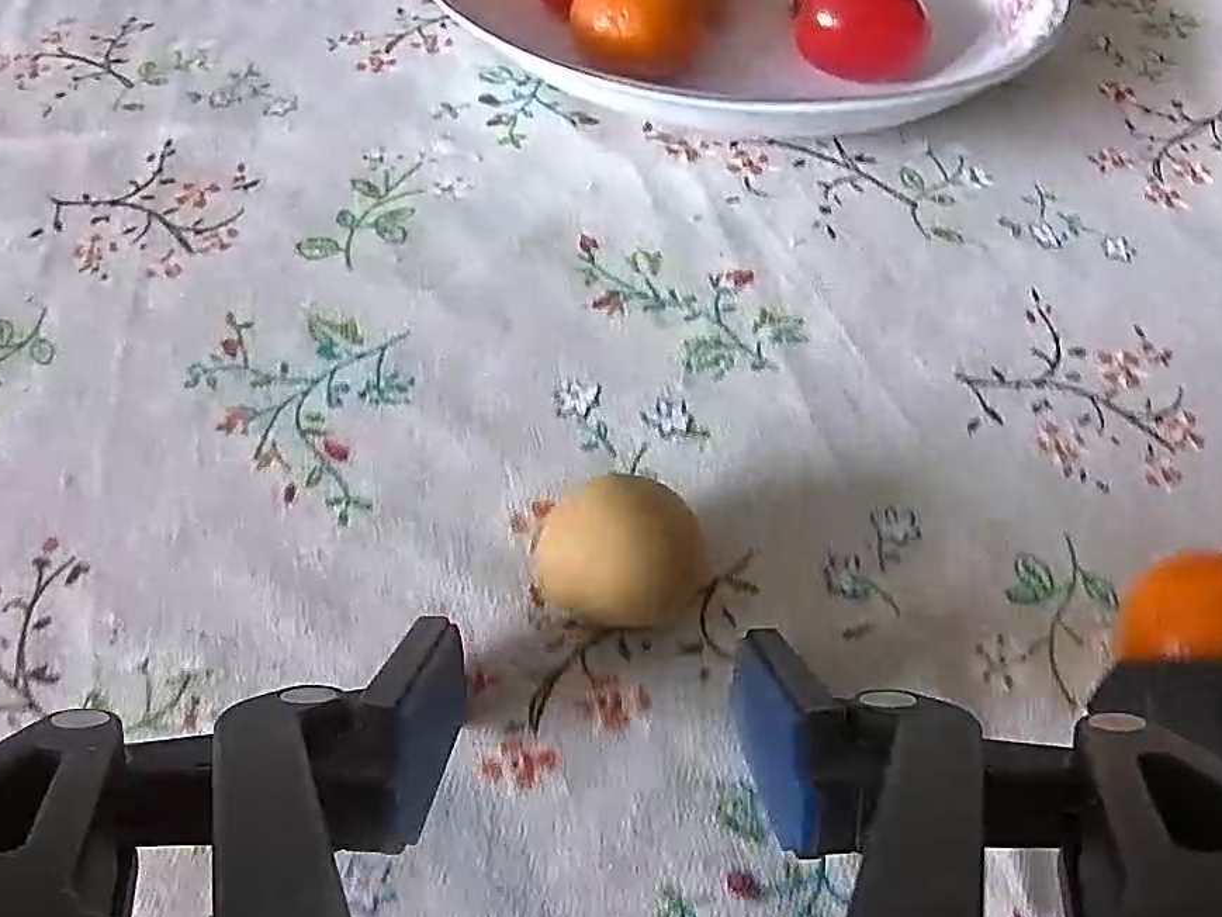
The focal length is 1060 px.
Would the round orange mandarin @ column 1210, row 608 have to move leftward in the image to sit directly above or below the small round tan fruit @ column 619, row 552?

Yes.

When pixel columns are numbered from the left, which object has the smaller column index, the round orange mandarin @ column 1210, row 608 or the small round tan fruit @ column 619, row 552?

The small round tan fruit.

